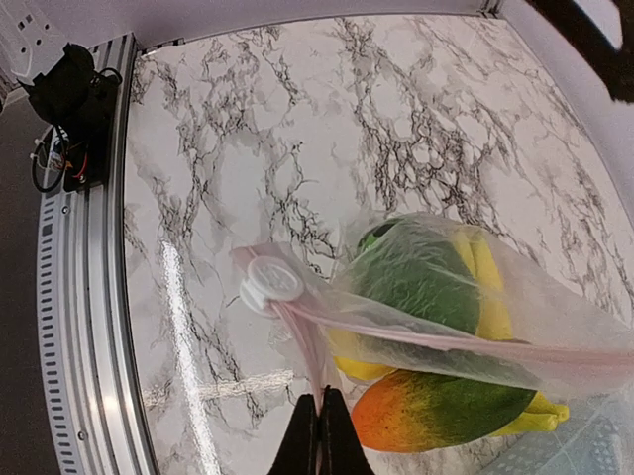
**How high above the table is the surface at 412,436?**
Relative to the table, the height of the surface at 412,436 is 143 mm.

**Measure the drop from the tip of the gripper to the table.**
The tool tip's height over the table is 229 mm.

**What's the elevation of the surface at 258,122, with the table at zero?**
The surface at 258,122 is 0 mm above the table.

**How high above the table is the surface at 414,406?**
Measured up from the table, the surface at 414,406 is at 148 mm.

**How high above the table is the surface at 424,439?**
The surface at 424,439 is 144 mm above the table.

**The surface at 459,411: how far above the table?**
Measured up from the table, the surface at 459,411 is at 157 mm.

